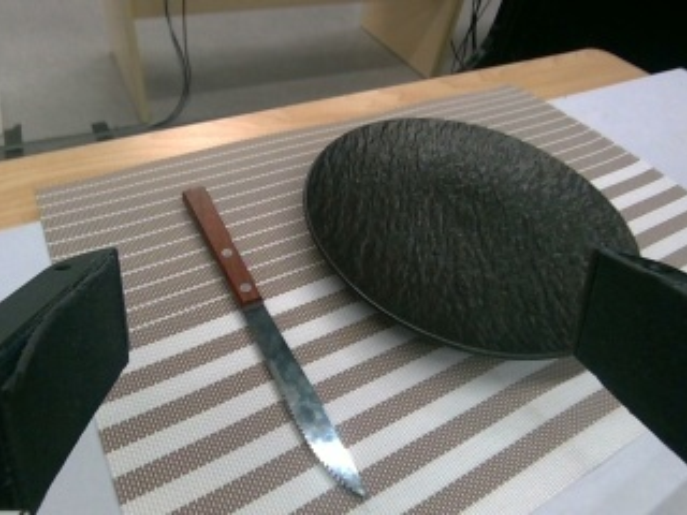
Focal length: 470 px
From the viewpoint of this shot, is point (649,307) under 4 inches away? (yes/no)

yes

Is point (22,50) out past 200 inches from the camera? (yes/no)

no

Camera-to-point (503,473) range, in inches? A rough figure will do. Write numbers in words.

nine inches

For point (123,78) and point (645,119), whose distance to the camera is larger?

point (123,78)

camera to point (232,239) distance pls
[inches] A rough figure will do. Write numbers in words.

eleven inches

Give the 3D distance separating point (503,473) and point (123,78). [inches] A rough figure will do. Write numbers in words.

seventy-one inches

